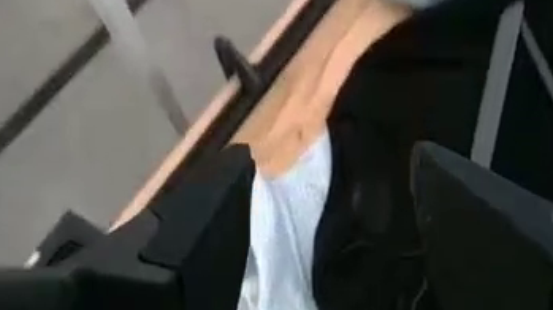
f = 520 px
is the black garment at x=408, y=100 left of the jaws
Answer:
Nope
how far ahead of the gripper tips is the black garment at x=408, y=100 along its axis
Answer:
About 367 millimetres
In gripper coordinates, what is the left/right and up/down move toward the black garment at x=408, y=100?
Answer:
Right 102 millimetres, down 131 millimetres
